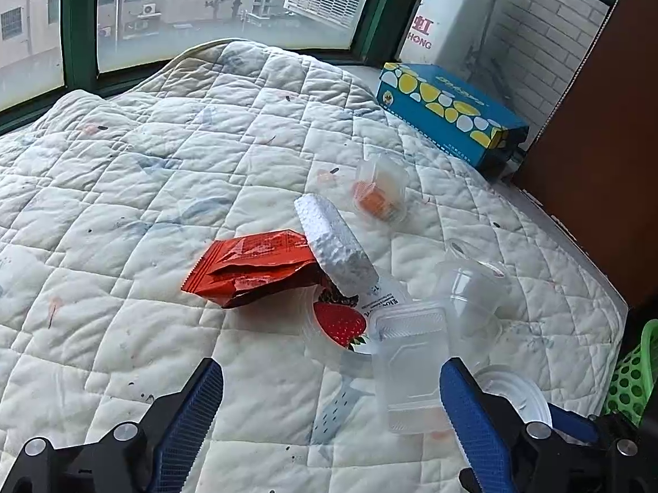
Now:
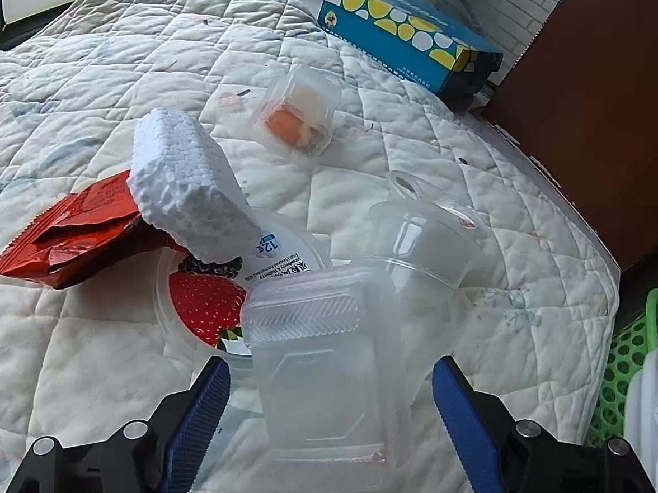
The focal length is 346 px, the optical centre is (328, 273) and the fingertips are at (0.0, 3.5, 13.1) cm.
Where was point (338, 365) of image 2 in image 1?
[430, 353]
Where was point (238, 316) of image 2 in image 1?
[361, 329]
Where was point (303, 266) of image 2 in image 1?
[395, 301]
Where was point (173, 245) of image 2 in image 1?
[326, 284]
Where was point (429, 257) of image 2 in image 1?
[474, 297]
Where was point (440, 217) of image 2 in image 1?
[481, 271]
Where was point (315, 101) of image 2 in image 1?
[393, 184]
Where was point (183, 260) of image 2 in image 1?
[321, 294]
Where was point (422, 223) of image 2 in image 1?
[469, 274]
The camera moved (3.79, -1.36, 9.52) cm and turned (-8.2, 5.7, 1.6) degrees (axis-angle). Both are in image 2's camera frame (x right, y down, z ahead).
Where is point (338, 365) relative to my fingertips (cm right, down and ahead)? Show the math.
In image 1: (430, 353)
Lens distortion: small
Without the rotation = (430, 353) rotated by (8.2, -5.7, -1.6) degrees = (393, 299)
Shift in y = 299 - 365 = -66 px
Pixels from centre = 299 - 273 = 26 px
Depth = (focal length * move down - pixels from centre * move ahead) / shift = (346 * (-1.36) - 26 * 9.52) / (-66) = (-470.56 - 247.52) / (-66) = -718.08 / (-66) = 10.9 cm
Right of the camera = (x - centre x) * depth / focal length = (338 - 328) * 10.9 / 346 = 0.3 cm
Down from the camera = (y - centre y) * depth / focal length = (365 - 273) * 10.9 / 346 = 2.9 cm
From the fingertips = (right, down, depth) - fingertips = (0.3, 2.9, 10.9) - (0.0, 3.5, 13.1) = (0.3, -0.6, -2.2) cm
If I closed now, would that point be between the fingertips? maybe
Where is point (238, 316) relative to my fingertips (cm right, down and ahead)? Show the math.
In image 1: (361, 329)
Lens distortion: small
Without the rotation = (361, 329) rotated by (8.2, -5.7, -1.6) degrees = (327, 278)
Shift in x = 327 - 238 = 89 px
Pixels from centre = 327 - 328 = -1 px
Depth = (focal length * move right - pixels from centre * move ahead) / shift = (346 * 3.79 - (-1) * 9.52) / 89 = (1311.34 - (-9.52)) / 89 = 1320.86 / 89 = 14.8 cm
Right of the camera ≈ -4.0 cm
Down from the camera ≈ 1.9 cm
From the fingertips = (right, down, depth) - fingertips = (-4.0, 1.9, 14.8) - (0.0, 3.5, 13.1) = (-4.0, -1.6, 1.7) cm
If I closed now, would that point be between the fingertips? no
